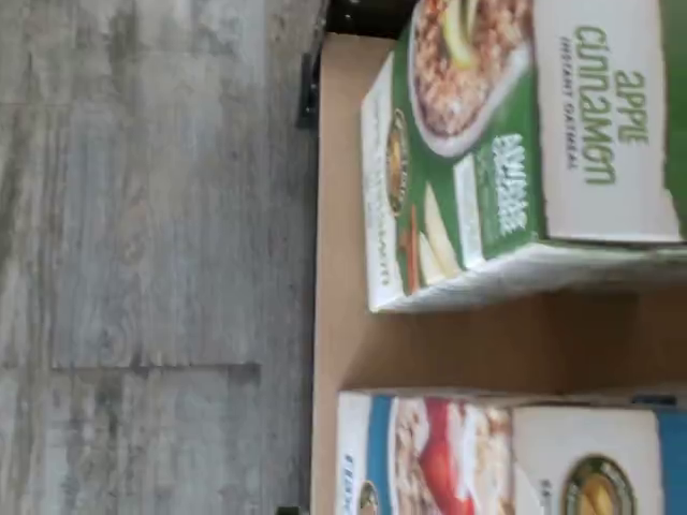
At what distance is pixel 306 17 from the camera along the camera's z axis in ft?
1.593

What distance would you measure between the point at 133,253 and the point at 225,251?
60mm

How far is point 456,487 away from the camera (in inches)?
7.59

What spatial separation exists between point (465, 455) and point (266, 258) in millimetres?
284

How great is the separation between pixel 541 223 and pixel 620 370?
9.89 inches

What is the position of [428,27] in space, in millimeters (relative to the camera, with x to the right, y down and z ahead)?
(30, -96, 259)

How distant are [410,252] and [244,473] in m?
0.218

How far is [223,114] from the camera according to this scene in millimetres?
461

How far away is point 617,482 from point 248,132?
361 millimetres

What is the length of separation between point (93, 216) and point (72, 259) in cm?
3.2

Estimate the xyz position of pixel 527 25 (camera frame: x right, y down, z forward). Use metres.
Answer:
(0.050, -0.070, 0.187)

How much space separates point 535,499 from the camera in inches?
6.41

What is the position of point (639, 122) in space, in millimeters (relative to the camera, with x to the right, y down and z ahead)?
(83, -43, 190)

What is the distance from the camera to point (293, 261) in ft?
1.476

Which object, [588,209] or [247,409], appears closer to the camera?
[588,209]

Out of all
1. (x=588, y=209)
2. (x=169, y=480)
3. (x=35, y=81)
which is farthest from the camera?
(x=35, y=81)

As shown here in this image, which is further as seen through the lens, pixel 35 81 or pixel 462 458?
pixel 35 81

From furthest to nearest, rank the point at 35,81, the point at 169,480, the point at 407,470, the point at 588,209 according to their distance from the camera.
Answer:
the point at 35,81, the point at 169,480, the point at 407,470, the point at 588,209

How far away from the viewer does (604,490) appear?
6.57 inches

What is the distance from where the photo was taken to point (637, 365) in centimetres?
39.4

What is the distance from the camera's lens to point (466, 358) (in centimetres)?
37.6

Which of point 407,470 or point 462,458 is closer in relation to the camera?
point 462,458

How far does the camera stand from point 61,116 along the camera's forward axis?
1.453 ft
